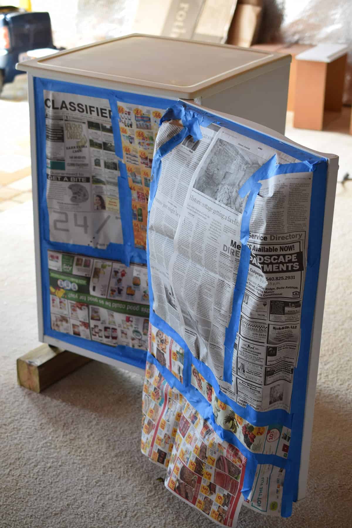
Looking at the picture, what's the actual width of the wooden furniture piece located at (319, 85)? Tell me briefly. 0.25 m or so.
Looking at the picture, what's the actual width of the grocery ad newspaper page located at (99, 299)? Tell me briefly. 0.31 m or so.
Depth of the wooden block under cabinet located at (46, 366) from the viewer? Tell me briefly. Its depth is about 2.44 m.
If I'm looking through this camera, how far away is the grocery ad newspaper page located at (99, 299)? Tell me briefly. Approximately 2.32 m.
